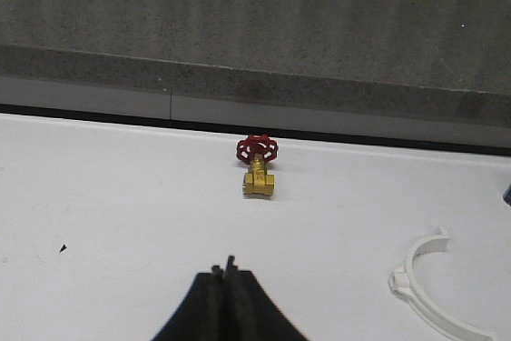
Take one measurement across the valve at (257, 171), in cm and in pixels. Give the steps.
Physical span ≈ 7.1 cm
Edges: (257, 135), (257, 193)
Span in the image = 193 − 135 = 58 px
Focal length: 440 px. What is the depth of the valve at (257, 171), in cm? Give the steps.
Depth = focal length × physical span ÷ span in the image = 440 × 7.1 ÷ 58 = 53.9 cm
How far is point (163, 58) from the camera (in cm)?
54.9
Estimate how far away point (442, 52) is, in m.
0.658
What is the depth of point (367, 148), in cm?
62.3
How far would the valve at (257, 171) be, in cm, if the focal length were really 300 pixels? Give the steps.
Depth = focal length × physical span ÷ span in the image = 300 × 7.1 ÷ 58 = 36.7 cm
